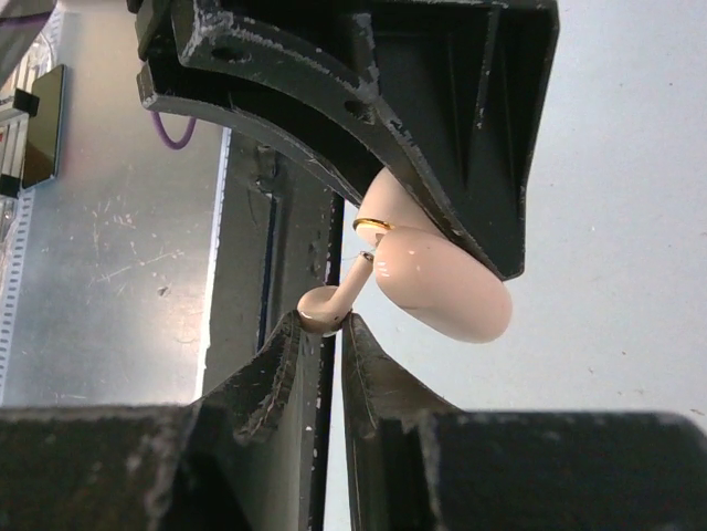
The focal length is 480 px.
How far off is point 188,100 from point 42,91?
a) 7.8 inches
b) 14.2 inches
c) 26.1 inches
c
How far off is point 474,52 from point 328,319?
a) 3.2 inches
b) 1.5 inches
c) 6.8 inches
a
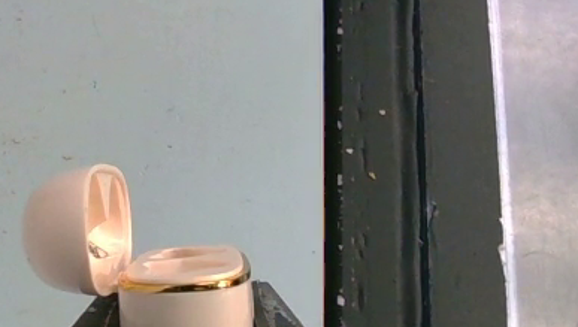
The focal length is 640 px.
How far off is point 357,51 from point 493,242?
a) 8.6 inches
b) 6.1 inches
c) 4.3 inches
b
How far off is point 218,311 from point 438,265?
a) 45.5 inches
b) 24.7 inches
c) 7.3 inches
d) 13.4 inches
d
